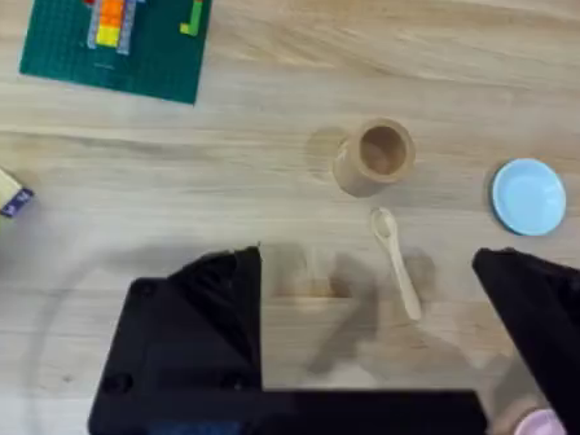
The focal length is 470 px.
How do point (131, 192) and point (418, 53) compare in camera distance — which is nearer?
point (131, 192)

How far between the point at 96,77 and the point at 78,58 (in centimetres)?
2.3

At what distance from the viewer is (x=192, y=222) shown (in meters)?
0.429

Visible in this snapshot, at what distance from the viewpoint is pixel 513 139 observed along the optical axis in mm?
507

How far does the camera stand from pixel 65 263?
402 millimetres

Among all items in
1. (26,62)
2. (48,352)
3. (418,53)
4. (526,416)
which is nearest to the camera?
(48,352)

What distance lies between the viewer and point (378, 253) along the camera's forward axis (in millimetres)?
459

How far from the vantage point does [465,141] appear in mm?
496

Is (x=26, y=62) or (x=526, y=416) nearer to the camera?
(x=26, y=62)

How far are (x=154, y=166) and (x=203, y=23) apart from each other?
0.149m

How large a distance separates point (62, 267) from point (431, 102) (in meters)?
0.391

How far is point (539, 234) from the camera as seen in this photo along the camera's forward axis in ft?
1.586

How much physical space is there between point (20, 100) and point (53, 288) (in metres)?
0.173

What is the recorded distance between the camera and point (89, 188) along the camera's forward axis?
0.416m

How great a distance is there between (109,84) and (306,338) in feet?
0.974

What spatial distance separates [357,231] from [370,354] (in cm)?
11.6

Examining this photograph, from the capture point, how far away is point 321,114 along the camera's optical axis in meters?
0.470

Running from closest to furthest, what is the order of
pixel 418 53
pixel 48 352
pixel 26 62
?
pixel 48 352, pixel 26 62, pixel 418 53

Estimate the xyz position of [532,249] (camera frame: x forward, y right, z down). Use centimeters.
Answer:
(49.2, 24.4, 3.2)

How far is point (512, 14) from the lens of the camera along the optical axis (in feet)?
1.743

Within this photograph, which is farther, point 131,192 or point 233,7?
point 233,7

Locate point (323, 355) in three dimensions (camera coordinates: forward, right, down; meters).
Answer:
(0.434, 0.030, 0.127)

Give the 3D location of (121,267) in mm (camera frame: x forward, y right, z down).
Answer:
(410, -150, 44)
